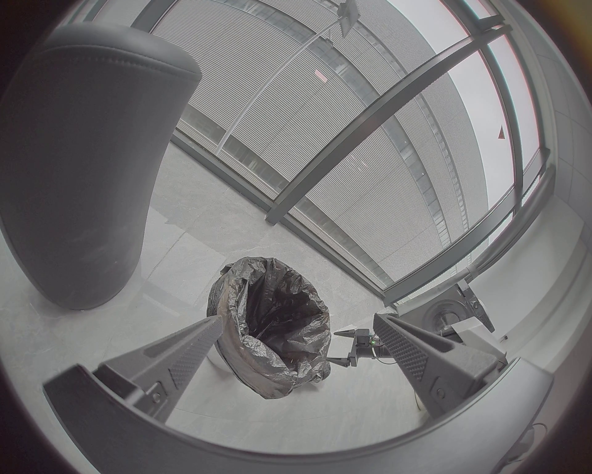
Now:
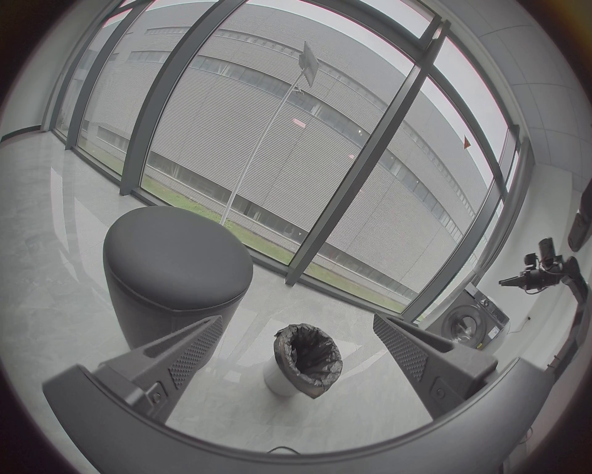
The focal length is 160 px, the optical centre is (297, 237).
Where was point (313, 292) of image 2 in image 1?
[297, 239]
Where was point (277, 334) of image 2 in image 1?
[224, 270]
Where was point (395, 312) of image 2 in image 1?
[378, 287]
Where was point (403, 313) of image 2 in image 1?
[385, 291]
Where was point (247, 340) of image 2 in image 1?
[192, 276]
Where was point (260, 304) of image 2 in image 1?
[224, 233]
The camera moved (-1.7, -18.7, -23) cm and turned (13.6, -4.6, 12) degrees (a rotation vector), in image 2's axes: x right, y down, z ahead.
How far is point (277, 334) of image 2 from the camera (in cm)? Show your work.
Same point in image 1: (224, 270)
Lens distortion: too large to triangulate
Estimated depth ~ 50.6 cm
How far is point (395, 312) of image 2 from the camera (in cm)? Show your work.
Same point in image 1: (378, 287)
Lens distortion: too large to triangulate
Estimated depth ~ 151.8 cm
